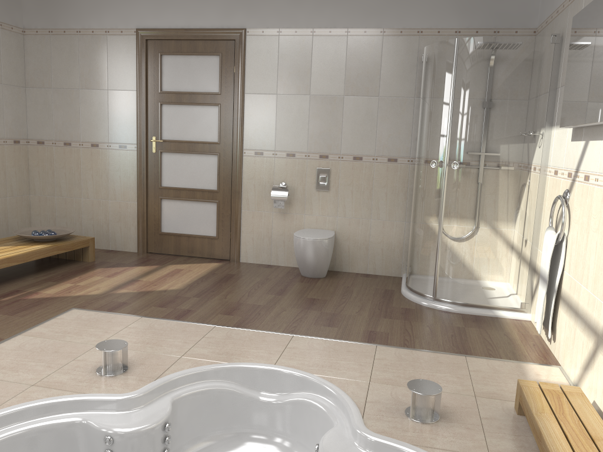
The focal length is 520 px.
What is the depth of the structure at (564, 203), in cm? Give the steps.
Edges: (564, 191), (557, 243)
True size ≈ 30.4 cm
Apparent size = √((564 − 557)² + (243 − 191)²) = 52 px
Depth = focal length × true size ÷ apparent size = 520 × 30.4 ÷ 52 = 304.0 cm
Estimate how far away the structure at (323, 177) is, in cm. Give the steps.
Edges: (323, 168), (322, 190)
True size ≈ 20.2 cm
Apparent size = √((323 − 322)² + (190 − 168)²) = 22 px
Depth = focal length × true size ÷ apparent size = 520 × 20.2 ÷ 22 = 477.5 cm
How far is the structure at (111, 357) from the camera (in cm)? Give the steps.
Edges: (111, 339), (111, 376)
True size ≈ 18.2 cm
Apparent size = 376 − 339 = 37 px
Depth = focal length × true size ÷ apparent size = 520 × 18.2 ÷ 37 = 255.8 cm
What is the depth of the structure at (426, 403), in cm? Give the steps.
Edges: (424, 379), (424, 423)
True size ≈ 19.1 cm
Apparent size = 423 − 379 = 44 px
Depth = focal length × true size ÷ apparent size = 520 × 19.1 ÷ 44 = 225.7 cm
